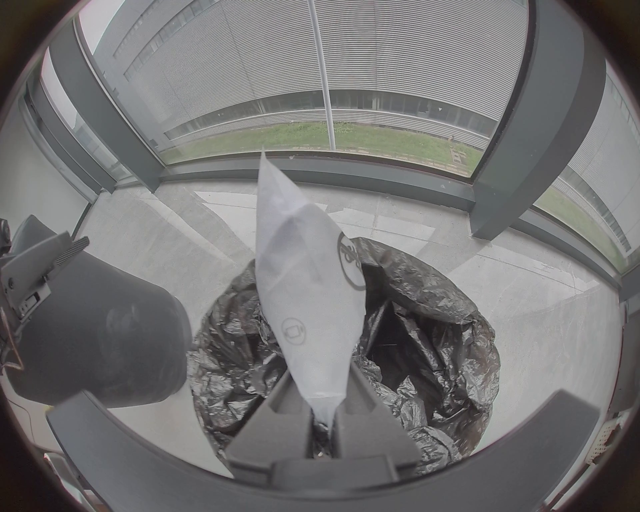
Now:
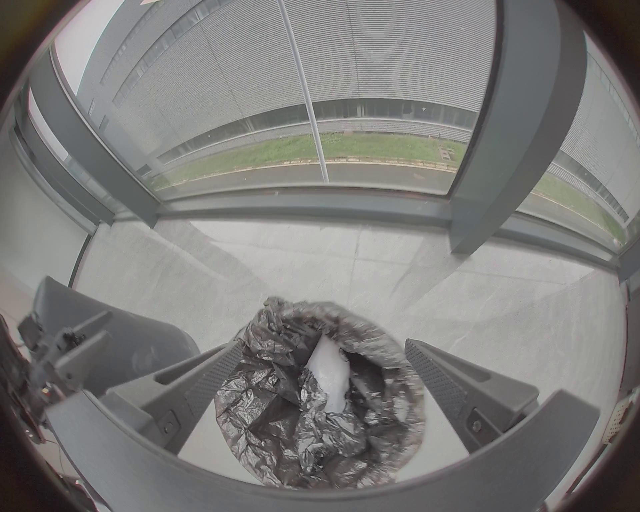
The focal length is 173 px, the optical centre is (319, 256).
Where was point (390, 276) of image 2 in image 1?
[409, 251]
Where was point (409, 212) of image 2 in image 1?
[432, 188]
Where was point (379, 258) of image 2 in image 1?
[399, 231]
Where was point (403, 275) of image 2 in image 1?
[423, 251]
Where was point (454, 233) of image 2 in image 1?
[475, 217]
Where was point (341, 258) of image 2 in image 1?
[357, 227]
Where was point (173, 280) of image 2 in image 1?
[169, 244]
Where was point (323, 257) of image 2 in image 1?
[337, 225]
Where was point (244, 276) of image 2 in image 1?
[247, 240]
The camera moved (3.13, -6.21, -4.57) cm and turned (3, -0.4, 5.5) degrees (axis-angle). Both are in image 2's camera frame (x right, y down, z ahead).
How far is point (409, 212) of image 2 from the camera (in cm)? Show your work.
Match in image 1: (432, 188)
Lens distortion: too large to triangulate
Estimated depth ≈ 43.3 cm
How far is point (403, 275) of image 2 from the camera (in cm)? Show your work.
Match in image 1: (423, 251)
Lens distortion: too large to triangulate
Estimated depth ≈ 41.2 cm
